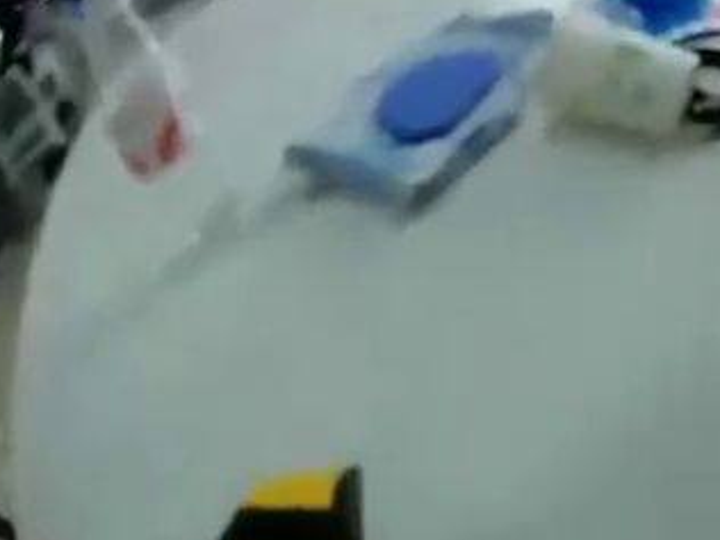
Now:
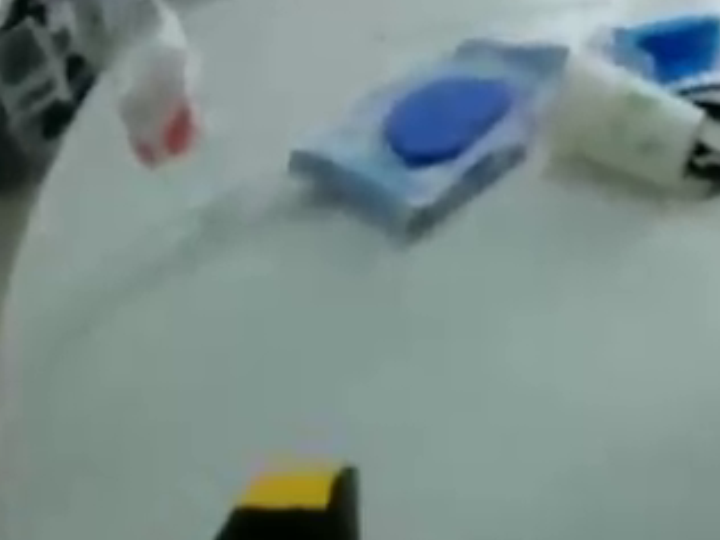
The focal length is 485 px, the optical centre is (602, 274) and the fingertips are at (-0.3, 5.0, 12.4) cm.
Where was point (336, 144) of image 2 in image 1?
[329, 133]
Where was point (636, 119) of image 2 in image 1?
[629, 71]
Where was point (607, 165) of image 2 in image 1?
[603, 121]
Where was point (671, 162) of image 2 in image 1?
[668, 111]
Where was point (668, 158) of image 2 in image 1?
[665, 107]
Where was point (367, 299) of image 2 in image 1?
[373, 280]
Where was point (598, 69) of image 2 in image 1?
[586, 27]
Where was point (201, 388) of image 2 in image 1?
[214, 391]
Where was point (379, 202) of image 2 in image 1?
[377, 185]
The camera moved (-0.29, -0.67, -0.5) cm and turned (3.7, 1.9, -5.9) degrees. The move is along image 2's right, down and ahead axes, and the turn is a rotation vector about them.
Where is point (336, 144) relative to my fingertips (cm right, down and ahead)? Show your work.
Match in image 1: (329, 133)
Lens distortion: too large to triangulate
Estimated depth ≈ 27.5 cm
Right of the camera ≈ -17.5 cm
Down from the camera ≈ -8.5 cm
Offset = (right, down, depth) - fingertips = (-17.5, -8.5, 27.5) - (-0.3, 5.0, 12.4) = (-17.2, -13.5, 15.1) cm
Is that point where the fingertips would close? no
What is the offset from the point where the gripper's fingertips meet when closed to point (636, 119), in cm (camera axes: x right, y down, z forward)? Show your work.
Match in image 1: (629, 71)
Lens distortion: small
Corrected for the turn = (629, 71) rotated by (-3.7, -1.9, 5.9) degrees = (631, 110)
Disparity in y = 110 - 119 = -9 px, too small to triangulate
Estimated depth ≈ 26.0 cm
Right of the camera ≈ 1.9 cm
Down from the camera ≈ -8.6 cm
Offset = (right, down, depth) - fingertips = (1.9, -8.6, 26.0) - (-0.3, 5.0, 12.4) = (2.2, -13.6, 13.6) cm
Is that point where the fingertips would close? no
